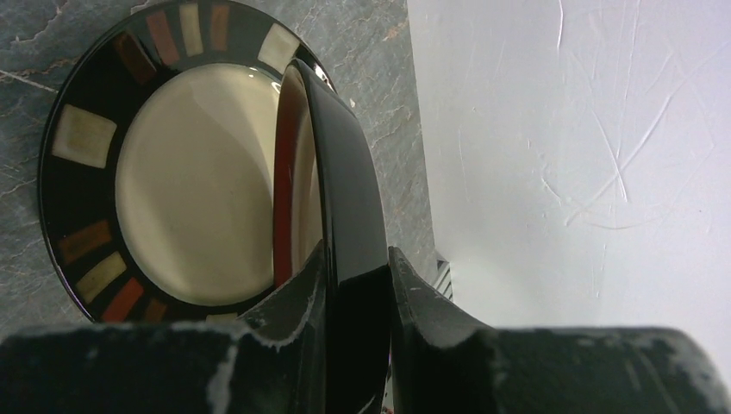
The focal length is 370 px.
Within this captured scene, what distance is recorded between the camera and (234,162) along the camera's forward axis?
24.9cm

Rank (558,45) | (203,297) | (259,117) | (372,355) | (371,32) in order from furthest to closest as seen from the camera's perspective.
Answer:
(558,45)
(371,32)
(259,117)
(203,297)
(372,355)

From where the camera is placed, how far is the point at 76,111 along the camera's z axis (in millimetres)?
159

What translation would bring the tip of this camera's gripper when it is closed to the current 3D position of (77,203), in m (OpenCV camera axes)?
(-0.130, -0.020, 0.016)

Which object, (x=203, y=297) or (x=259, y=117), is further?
(x=259, y=117)

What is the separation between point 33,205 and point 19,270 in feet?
0.10

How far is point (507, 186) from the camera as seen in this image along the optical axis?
537 mm

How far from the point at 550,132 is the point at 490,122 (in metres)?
0.08

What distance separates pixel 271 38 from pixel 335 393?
224 millimetres

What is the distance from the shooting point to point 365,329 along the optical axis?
11.5 centimetres

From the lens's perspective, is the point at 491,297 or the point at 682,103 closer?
the point at 682,103

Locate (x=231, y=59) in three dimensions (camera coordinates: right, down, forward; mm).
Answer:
(-87, -93, 231)

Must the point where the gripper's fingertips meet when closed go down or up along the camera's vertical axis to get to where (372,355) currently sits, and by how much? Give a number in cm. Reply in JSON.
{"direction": "down", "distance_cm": 2.8}

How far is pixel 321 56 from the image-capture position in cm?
32.5

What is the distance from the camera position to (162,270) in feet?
0.70

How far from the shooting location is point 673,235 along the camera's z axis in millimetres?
456

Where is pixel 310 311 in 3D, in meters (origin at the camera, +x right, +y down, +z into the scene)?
(-0.014, 0.023, 0.083)

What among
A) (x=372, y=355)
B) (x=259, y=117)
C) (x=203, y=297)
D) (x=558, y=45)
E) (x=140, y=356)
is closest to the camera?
(x=140, y=356)

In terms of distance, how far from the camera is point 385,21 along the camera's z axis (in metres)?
0.41

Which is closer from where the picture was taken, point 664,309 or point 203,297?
point 203,297

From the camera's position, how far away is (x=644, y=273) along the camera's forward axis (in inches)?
19.53

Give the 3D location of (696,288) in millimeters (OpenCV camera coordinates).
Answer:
(415, 103, 471)

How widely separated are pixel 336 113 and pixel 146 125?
12.4 cm

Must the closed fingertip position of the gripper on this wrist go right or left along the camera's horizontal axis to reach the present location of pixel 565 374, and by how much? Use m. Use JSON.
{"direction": "right", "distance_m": 0.019}

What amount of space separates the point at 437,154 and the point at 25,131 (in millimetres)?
480

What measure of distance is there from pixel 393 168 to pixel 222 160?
25.0 cm

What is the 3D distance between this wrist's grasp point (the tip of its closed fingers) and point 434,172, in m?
0.45
